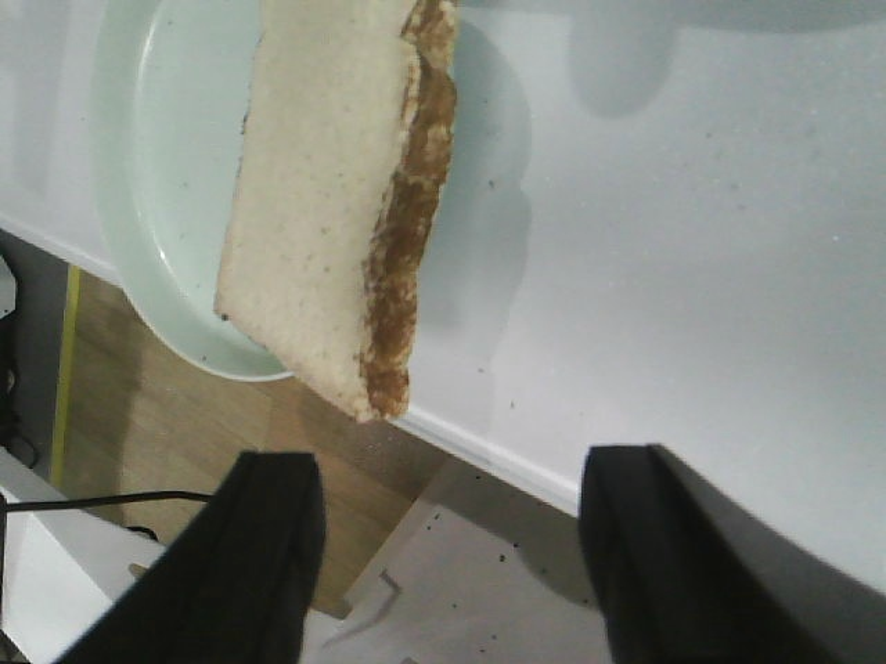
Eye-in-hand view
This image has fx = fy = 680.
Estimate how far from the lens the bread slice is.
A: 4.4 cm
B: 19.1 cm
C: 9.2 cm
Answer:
B
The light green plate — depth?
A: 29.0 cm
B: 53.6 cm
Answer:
A
